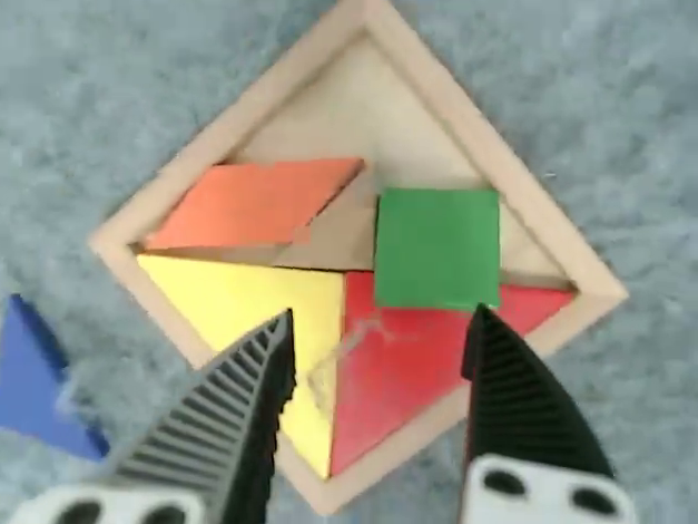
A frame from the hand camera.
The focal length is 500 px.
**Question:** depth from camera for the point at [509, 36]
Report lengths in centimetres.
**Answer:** 15.4 cm

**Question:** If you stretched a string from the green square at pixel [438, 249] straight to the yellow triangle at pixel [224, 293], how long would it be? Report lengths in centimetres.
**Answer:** 7.0 cm

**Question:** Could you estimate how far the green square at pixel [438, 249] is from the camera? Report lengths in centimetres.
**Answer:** 15.0 cm

